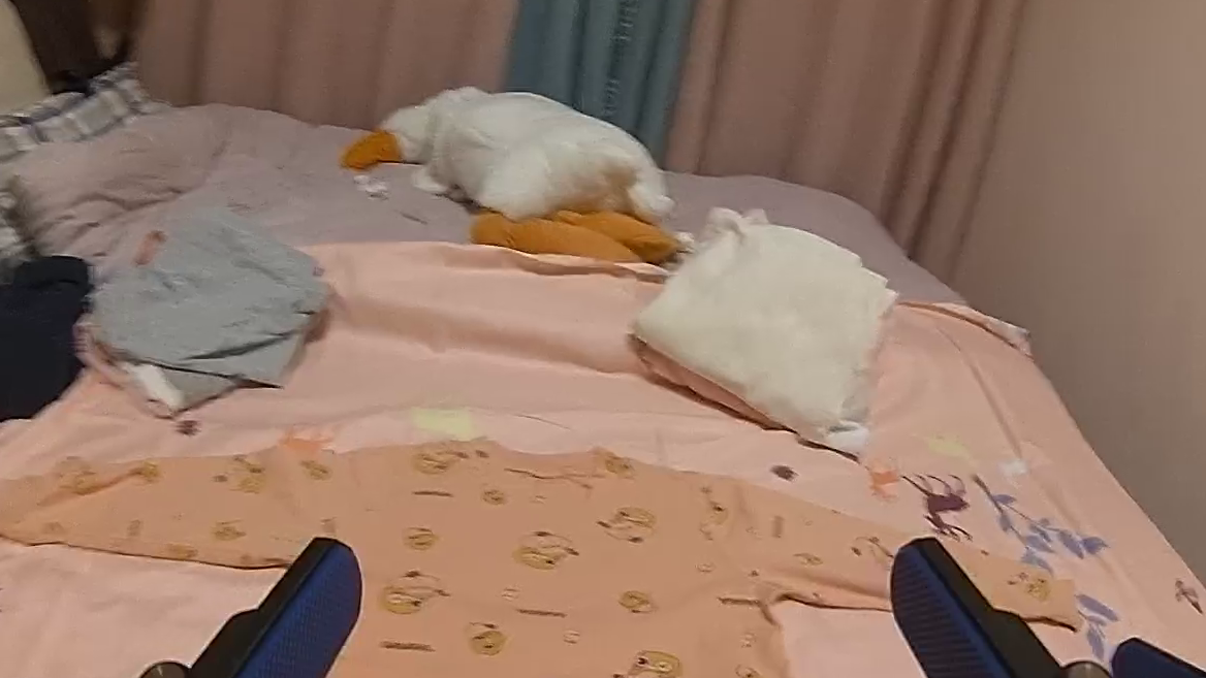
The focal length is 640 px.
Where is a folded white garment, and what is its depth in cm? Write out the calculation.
Location: (763, 329)
Endpoints: (670, 273), (876, 370)
Apparent size = sqrt((876 - 670)^2 + (370 - 273)^2) = 228 px
True size: about 26.6 cm
Depth = focal length * true size / apparent size = 640 * 26.6 / 228 = 74.7 cm
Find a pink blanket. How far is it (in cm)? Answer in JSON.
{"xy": [465, 349], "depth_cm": 72.6}
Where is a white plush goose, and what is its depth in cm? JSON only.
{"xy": [526, 153], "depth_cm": 90.9}
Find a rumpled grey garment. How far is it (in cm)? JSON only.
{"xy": [216, 318], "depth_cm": 58.3}
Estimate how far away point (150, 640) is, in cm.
30.9
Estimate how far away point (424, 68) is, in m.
1.289
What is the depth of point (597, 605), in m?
0.447
